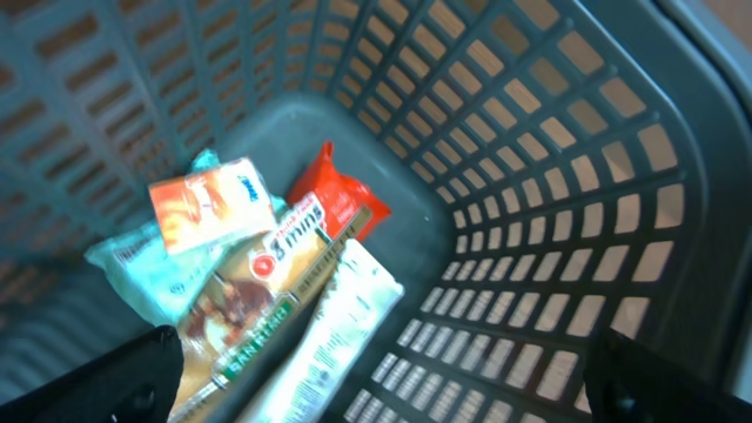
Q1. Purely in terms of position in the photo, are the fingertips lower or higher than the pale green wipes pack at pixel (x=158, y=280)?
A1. Lower.

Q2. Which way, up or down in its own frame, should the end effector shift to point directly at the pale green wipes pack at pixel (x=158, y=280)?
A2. Down.

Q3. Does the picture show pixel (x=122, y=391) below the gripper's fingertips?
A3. Yes.

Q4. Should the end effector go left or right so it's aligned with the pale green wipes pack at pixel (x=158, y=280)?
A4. Left.

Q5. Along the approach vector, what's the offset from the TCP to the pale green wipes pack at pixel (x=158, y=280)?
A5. 15.2 centimetres.

